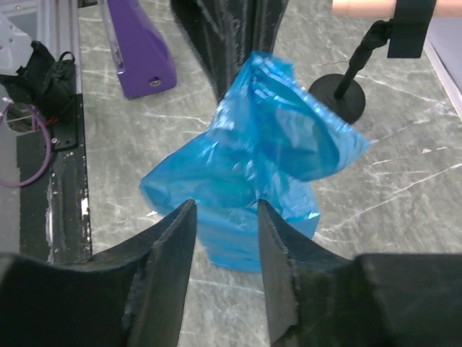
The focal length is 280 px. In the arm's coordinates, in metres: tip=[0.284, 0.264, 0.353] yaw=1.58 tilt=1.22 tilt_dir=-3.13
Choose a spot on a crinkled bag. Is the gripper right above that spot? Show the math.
Crinkled bag: pixel (271, 140)
Spot straight below the gripper: (226, 209)
Offset right in the image ≈ 0.021 m
Offset up in the image ≈ 0.020 m
Image right, in the arm's axes = (cos(yaw), sin(yaw)) = (cos(1.58), sin(1.58)) = (-0.009, 1.000)
Image up, in the arm's axes = (-sin(yaw), cos(yaw)) = (-1.000, -0.009)
Move = offset right × image right + offset up × image up = 0.021 × (-0.009, 1.000) + 0.020 × (-1.000, -0.009) = (-0.020, 0.021) m
Goal = tip + move = (0.284, 0.264) + (-0.020, 0.021) = (0.264, 0.285) m
Distance to move = √((-0.020)² + 0.021²) = 0.029 m
Lined up (within 0.02 m)? 0.029 ≥ 0.02, so no
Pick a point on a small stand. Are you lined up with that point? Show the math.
Small stand: pixel (337, 90)
Spot straight below the gripper: (226, 209)
Offset right in the image ≈ 0.183 m
Offset up in the image ≈ 0.280 m
Image right, in the arm's axes = (cos(yaw), sin(yaw)) = (cos(1.58), sin(1.58)) = (-0.009, 1.000)
Image up, in the arm's axes = (-sin(yaw), cos(yaw)) = (-1.000, -0.009)
Move = offset right × image right + offset up × image up = 0.183 × (-0.009, 1.000) + 0.280 × (-1.000, -0.009) = (-0.282, 0.180) m
Goal = tip + move = (0.284, 0.264) + (-0.282, 0.180) = (0.002, 0.444) m
Distance to move = √((-0.282)² + 0.180²) = 0.335 m
Lined up (within 0.02 m)? 0.335 ≥ 0.02, so no
